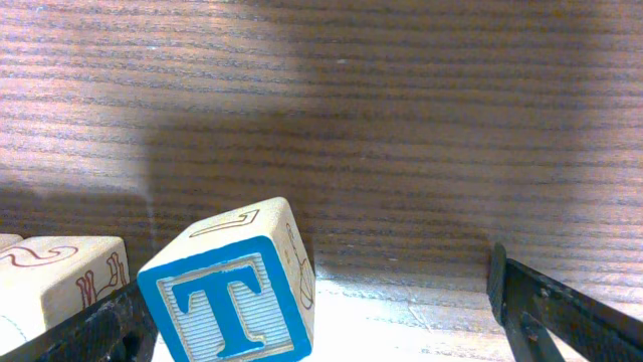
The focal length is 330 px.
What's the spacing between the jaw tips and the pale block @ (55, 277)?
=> 64 mm.
